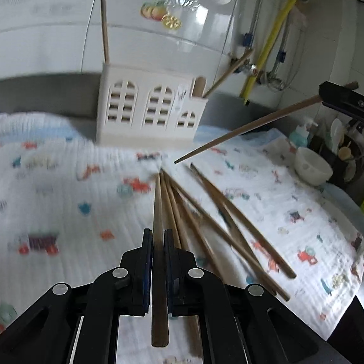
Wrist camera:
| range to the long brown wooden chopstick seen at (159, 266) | 4 inches |
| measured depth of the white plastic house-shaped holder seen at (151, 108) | 12 inches |
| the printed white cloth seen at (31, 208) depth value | 7 inches |
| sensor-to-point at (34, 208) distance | 7 inches |
